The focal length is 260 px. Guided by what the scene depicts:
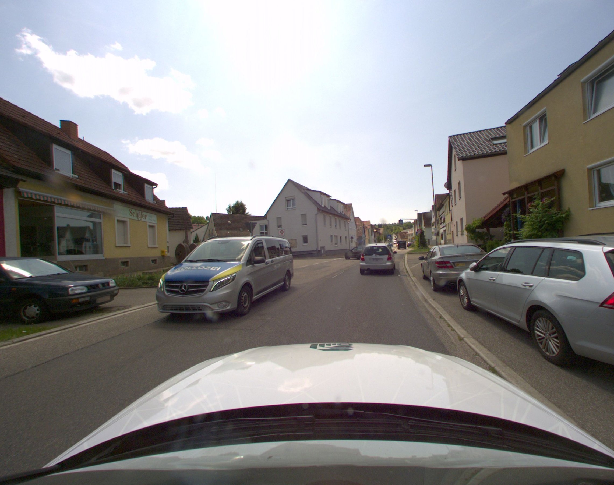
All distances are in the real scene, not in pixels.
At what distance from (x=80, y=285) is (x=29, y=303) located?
3.06 ft

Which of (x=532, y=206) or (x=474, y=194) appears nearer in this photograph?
(x=532, y=206)

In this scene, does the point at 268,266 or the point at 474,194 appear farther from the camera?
the point at 474,194

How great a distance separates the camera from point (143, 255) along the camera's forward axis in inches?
785

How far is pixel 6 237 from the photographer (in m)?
11.0

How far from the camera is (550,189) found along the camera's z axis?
355 inches

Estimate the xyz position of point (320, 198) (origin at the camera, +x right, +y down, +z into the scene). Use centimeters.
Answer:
(208, -638, 3828)

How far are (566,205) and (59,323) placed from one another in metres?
14.7

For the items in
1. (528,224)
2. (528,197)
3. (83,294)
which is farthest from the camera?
(528,197)

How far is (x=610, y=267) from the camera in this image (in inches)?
89.0

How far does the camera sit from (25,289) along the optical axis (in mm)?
6098

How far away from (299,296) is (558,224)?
9402mm

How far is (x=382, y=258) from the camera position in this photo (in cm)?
1266

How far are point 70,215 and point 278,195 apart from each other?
27.2 m

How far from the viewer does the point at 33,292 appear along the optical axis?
244 inches

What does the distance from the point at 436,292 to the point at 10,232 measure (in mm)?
15931

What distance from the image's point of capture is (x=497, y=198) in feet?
53.1

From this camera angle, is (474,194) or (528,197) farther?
(474,194)

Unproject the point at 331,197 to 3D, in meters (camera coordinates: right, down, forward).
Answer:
(4.07, -7.10, 41.68)

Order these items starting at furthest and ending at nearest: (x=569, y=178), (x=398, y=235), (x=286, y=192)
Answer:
(x=398, y=235), (x=286, y=192), (x=569, y=178)

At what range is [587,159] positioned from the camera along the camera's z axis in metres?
7.54

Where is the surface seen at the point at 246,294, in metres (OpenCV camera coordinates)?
(-1.40, 1.22, 6.24)

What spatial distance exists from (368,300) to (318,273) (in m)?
7.31
